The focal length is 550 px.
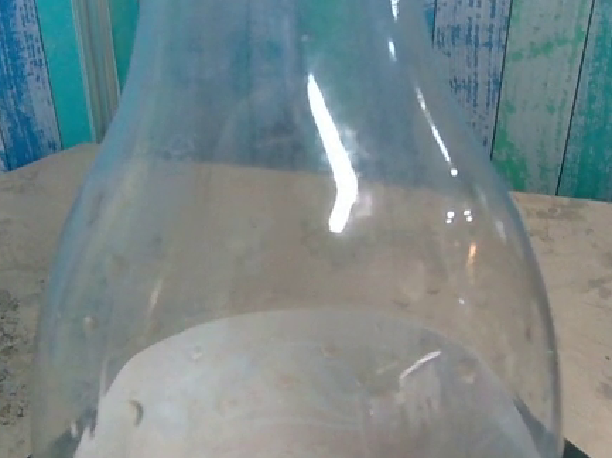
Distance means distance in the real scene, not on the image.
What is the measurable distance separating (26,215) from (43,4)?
330 mm

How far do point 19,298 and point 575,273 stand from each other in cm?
43.6

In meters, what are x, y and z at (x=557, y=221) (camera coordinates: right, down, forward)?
(0.249, -0.008, 0.547)

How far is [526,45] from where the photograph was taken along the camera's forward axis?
610mm

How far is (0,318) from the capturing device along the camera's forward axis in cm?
38.2

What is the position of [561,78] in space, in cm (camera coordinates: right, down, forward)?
(28.4, -16.7, 61.3)

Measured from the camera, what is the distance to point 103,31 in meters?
0.778

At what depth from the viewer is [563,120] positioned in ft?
2.069

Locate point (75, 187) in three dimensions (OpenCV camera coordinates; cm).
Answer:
(-26.3, -4.8, 62.6)

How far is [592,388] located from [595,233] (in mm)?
241

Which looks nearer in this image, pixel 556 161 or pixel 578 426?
pixel 578 426

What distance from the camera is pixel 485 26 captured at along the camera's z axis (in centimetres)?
61.6

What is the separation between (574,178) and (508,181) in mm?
74

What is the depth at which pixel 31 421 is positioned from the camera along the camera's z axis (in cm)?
29.3

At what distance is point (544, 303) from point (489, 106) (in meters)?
0.316

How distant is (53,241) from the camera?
49.9 centimetres

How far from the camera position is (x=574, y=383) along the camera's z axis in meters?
0.325

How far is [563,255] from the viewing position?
1.569 feet

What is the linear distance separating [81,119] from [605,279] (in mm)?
706
